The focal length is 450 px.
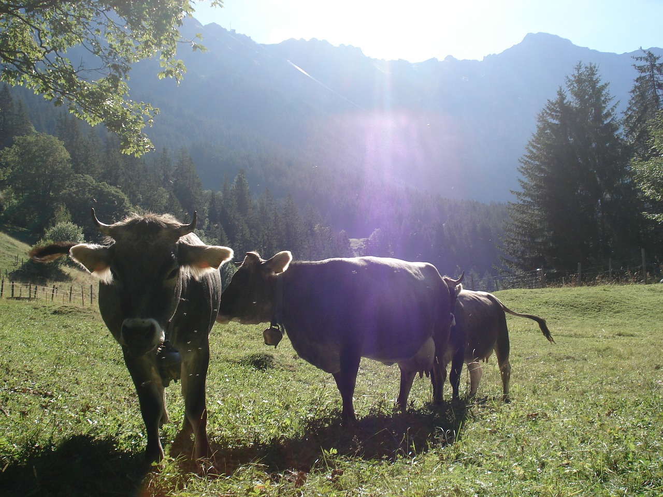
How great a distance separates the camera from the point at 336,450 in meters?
4.43

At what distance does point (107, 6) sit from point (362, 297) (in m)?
7.06

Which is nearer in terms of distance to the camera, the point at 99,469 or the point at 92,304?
the point at 99,469

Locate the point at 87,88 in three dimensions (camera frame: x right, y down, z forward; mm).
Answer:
(-4545, -2980, 8312)

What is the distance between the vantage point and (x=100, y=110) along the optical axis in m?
8.33

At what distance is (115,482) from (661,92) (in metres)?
60.2

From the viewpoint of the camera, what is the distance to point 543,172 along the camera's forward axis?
41.9 m

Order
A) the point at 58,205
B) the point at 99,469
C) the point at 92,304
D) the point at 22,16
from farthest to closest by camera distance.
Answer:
the point at 58,205, the point at 92,304, the point at 22,16, the point at 99,469

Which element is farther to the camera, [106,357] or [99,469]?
[106,357]

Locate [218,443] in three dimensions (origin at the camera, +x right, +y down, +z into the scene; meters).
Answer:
(-1.17, 2.02, 4.61)

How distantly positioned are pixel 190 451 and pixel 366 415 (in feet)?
8.44

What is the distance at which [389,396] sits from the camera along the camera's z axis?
8.05 meters

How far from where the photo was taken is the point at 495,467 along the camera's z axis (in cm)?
394

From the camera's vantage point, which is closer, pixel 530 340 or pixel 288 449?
pixel 288 449

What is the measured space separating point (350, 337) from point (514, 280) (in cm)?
3621

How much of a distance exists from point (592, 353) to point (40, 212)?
7002cm

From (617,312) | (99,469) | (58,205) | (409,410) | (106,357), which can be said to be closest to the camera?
(99,469)

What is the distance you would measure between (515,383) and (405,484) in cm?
693

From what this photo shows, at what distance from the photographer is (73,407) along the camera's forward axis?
18.2ft

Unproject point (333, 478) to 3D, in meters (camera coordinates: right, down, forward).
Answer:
(0.02, 1.92, 3.72)

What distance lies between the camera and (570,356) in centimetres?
1266

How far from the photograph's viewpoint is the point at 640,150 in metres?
40.9

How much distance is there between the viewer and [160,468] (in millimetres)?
3805
